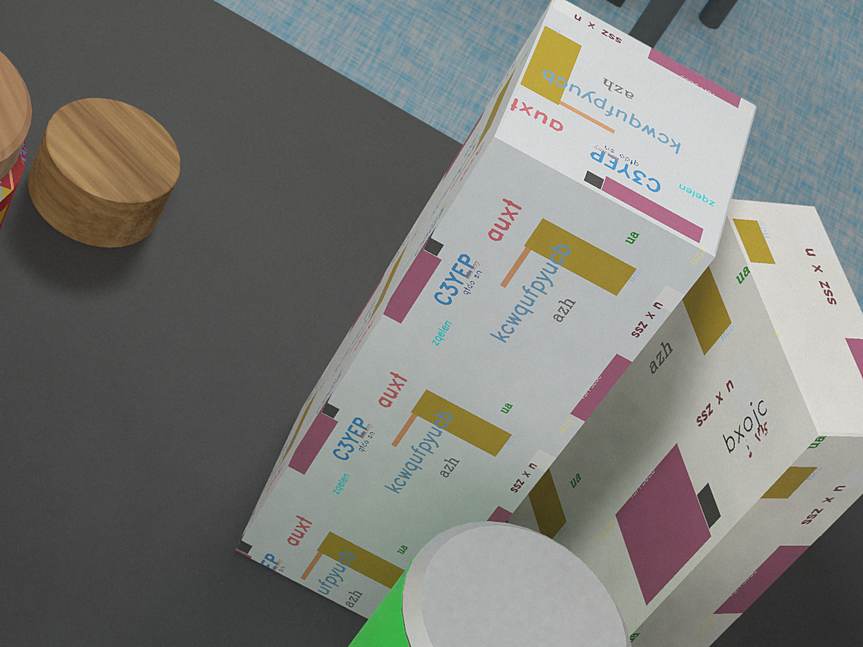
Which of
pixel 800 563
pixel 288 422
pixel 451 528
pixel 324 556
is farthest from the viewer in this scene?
pixel 800 563

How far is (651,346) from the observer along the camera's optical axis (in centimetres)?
67.6

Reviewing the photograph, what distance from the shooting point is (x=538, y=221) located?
56.3cm

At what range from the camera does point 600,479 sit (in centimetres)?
70.0

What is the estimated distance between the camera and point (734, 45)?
234.8 centimetres

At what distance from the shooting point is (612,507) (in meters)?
0.692

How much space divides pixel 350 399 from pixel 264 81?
257 mm

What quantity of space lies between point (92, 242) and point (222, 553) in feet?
0.447

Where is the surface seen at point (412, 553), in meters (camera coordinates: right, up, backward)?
(-0.006, -0.077, -0.673)

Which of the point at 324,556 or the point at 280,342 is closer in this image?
the point at 324,556

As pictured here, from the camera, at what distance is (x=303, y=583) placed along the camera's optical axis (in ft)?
2.296

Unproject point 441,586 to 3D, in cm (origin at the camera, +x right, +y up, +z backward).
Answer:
(0.3, -7.6, -58.4)

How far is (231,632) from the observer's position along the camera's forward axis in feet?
2.225

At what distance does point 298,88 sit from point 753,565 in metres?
0.312

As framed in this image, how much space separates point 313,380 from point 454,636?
20.5cm

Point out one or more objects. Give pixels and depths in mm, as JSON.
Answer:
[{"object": "box", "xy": [505, 306], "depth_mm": 588}]

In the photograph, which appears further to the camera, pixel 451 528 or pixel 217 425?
pixel 217 425

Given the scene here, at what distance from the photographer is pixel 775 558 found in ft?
2.155
